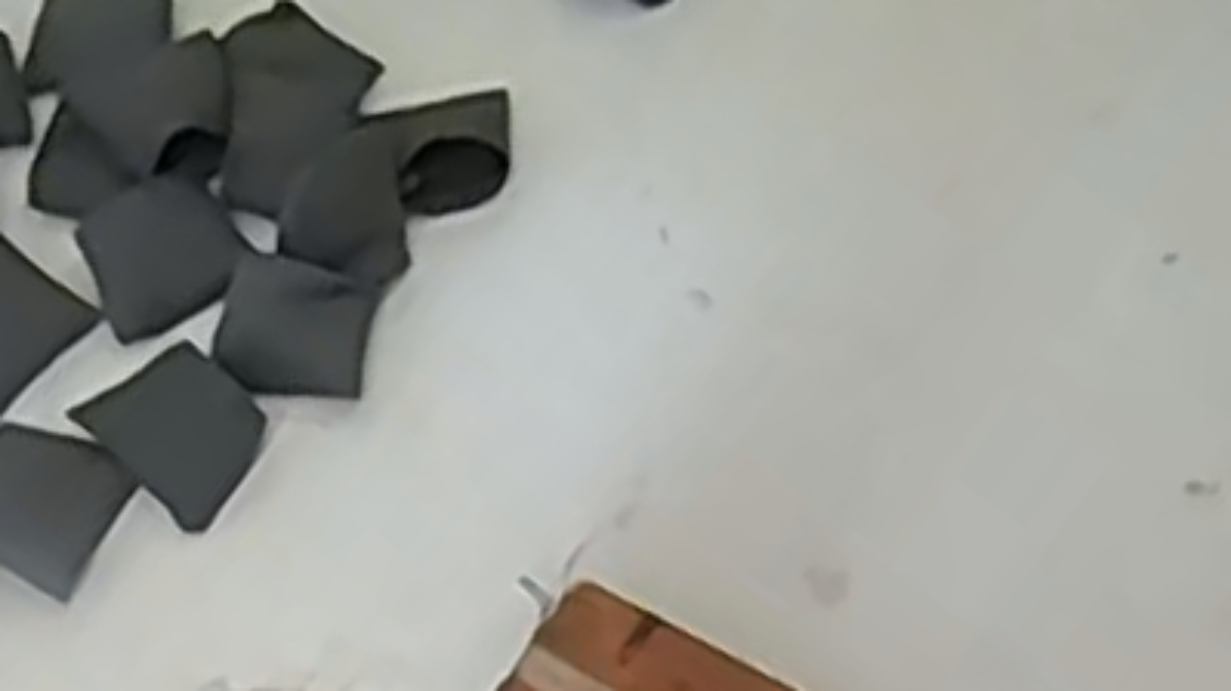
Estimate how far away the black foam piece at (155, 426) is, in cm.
47.8
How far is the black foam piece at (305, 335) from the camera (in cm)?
49.4
